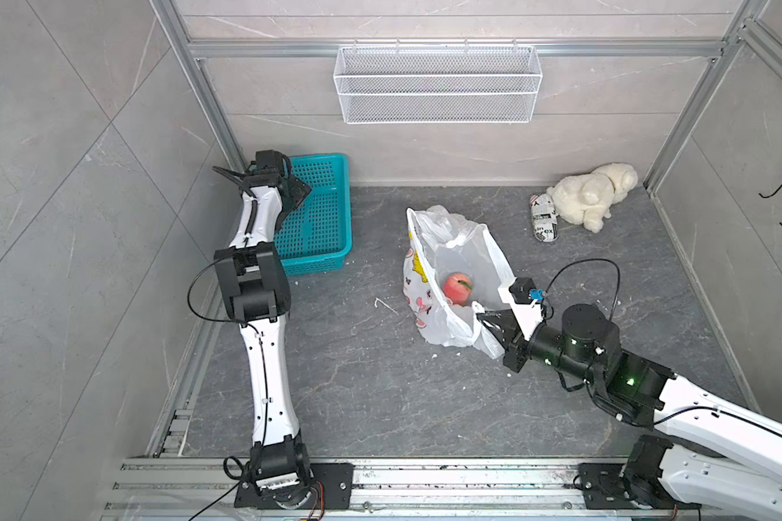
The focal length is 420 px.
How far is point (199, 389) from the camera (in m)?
0.877
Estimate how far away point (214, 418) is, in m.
0.836
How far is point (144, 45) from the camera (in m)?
0.835
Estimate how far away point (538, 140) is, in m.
1.144
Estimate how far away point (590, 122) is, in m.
1.105
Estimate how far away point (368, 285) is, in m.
1.027
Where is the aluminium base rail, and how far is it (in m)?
(147, 503), 0.744 m
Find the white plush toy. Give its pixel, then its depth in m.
(583, 199), 1.060 m
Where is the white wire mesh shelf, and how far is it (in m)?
(490, 73), 0.938 m
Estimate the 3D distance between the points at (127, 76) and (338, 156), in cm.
49.9
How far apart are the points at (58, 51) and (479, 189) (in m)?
0.934
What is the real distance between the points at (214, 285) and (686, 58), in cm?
127.3
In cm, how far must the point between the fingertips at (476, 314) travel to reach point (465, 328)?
4.4
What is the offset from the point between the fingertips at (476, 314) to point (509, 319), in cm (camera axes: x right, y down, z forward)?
4.0, -1.2, -8.5
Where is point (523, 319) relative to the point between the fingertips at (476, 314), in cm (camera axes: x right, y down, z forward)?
6.0, -1.3, -9.0
